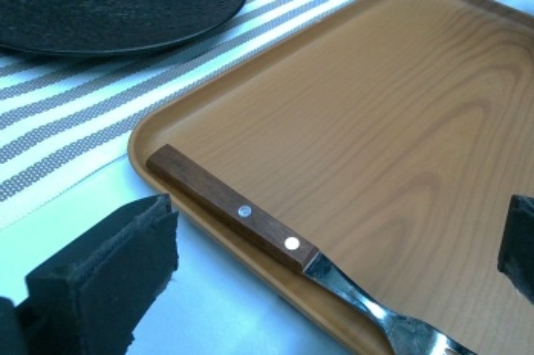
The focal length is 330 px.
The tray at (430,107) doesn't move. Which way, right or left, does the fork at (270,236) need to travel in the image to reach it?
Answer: Right.
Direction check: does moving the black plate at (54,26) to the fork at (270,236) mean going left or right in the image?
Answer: Right.
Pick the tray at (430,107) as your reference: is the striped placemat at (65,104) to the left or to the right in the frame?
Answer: Left.
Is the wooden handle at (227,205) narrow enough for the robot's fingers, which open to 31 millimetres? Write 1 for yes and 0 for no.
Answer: 1
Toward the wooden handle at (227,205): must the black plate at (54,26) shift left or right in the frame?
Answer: Right.
